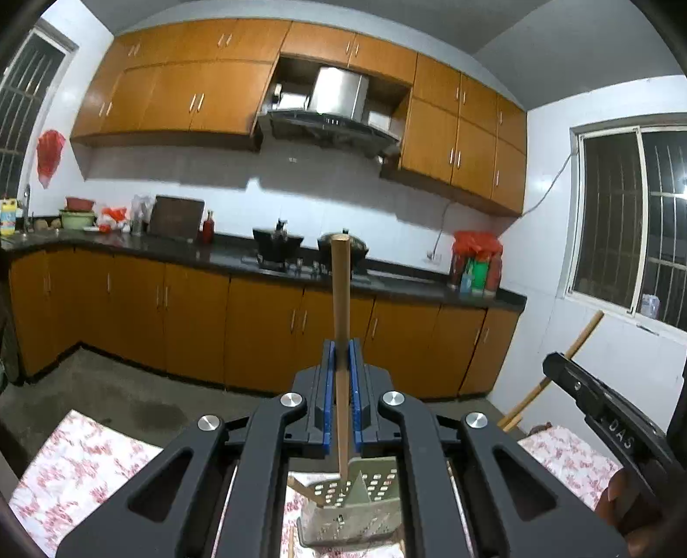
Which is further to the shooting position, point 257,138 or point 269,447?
point 257,138

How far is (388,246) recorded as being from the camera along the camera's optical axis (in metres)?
1.95

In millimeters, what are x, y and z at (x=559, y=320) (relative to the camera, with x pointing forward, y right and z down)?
(1295, 1392, 264)

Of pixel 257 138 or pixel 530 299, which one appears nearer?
pixel 257 138

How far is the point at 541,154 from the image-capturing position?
150.6cm

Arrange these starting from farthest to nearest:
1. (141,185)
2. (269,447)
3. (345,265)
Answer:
(141,185) → (345,265) → (269,447)

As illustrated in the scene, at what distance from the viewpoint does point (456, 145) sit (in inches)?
60.39

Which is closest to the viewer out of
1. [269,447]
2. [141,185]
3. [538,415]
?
[269,447]

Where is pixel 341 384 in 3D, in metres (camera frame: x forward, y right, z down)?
(0.118, -0.001, 0.049)

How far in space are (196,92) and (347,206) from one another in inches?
52.01

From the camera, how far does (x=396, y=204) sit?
1911mm

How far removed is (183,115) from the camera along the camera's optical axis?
1.18 m

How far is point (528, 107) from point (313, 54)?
183.8cm

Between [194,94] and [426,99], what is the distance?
4.894 ft

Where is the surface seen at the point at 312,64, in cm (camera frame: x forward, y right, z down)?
(132.2, -20.0, -139.3)

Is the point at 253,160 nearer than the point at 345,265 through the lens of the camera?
No

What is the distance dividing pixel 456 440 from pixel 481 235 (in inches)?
88.06

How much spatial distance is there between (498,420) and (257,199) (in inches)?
91.15

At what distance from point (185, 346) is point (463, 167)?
2043 mm

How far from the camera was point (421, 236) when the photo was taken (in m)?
1.99

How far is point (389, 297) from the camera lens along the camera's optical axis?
1419mm

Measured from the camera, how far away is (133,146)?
143.2 centimetres

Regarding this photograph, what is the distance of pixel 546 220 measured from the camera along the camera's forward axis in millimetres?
1488
